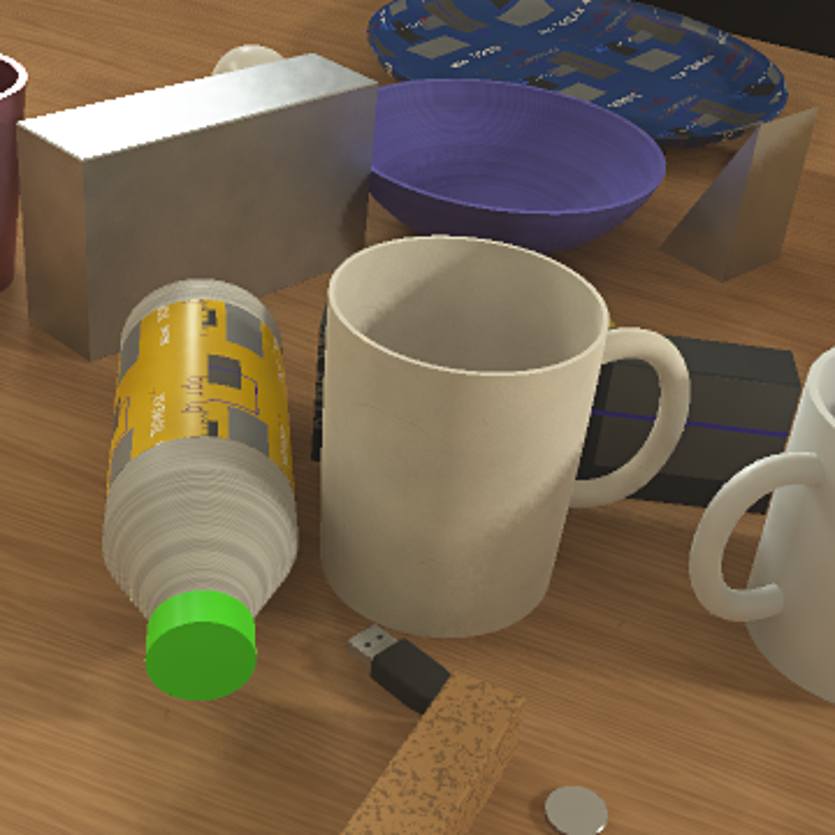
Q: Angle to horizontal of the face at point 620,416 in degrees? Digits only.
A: 90
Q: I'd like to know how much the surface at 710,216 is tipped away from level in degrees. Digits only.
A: 90
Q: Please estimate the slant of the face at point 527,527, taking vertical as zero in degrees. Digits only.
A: 2
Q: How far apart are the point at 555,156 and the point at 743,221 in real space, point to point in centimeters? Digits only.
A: 12.3
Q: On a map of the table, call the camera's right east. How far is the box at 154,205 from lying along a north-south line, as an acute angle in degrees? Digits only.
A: 40
